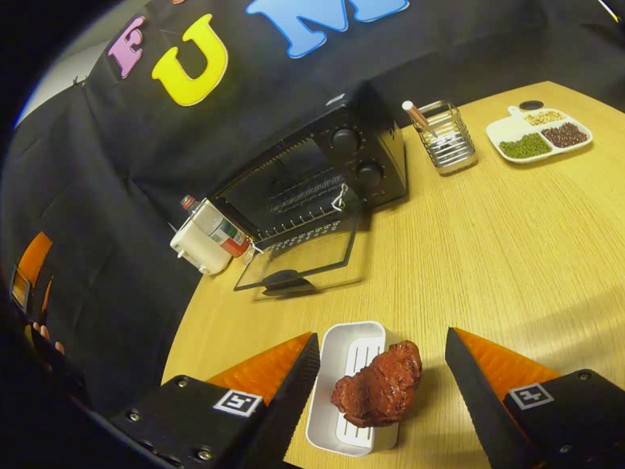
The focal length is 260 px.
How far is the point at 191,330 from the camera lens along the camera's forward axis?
64.2 centimetres

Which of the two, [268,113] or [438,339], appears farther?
[268,113]

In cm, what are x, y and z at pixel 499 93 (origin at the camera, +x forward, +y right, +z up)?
(41.1, 43.0, 40.4)

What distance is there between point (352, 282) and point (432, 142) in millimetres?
270

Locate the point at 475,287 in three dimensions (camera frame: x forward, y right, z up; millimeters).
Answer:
(201, 150, -59)

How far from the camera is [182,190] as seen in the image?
0.949 m

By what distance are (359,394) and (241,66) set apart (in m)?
0.829

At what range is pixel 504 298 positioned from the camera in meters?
0.170

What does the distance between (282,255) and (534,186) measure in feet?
1.368

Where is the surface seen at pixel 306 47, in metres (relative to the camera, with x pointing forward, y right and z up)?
(0.490, -0.055, 0.530)

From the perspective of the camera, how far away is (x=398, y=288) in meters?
0.271

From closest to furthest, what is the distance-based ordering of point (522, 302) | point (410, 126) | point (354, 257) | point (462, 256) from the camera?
point (522, 302) < point (462, 256) < point (354, 257) < point (410, 126)

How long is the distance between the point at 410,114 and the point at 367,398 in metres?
0.342

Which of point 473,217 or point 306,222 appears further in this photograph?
point 306,222

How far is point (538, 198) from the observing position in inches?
7.91

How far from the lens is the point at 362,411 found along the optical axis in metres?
0.139

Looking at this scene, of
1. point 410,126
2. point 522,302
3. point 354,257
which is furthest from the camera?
point 410,126

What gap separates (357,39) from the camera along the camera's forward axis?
440mm

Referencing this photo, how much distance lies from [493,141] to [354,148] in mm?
223

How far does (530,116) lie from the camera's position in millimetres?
266

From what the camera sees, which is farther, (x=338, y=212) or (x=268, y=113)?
(x=268, y=113)

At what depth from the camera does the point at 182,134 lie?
786mm

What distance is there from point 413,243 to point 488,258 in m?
0.105
